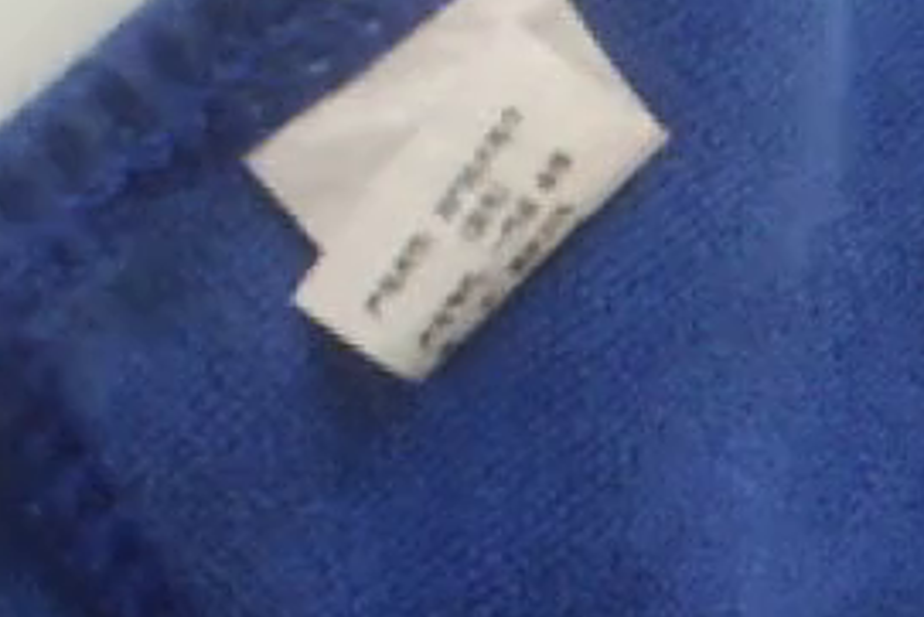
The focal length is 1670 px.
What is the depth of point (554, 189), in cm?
12.1
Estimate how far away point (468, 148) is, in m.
0.12
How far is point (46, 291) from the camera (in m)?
0.11
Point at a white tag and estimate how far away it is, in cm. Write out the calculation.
Location: (458, 165)
Edge pixels: (295, 298), (604, 58)
Apparent size = √((604 − 295)² + (298 − 58)²) = 391 px
Actual size ≈ 2.9 cm
Depth = focal length × actual size / apparent size = 1670 × 2.9 / 391 = 12.4 cm
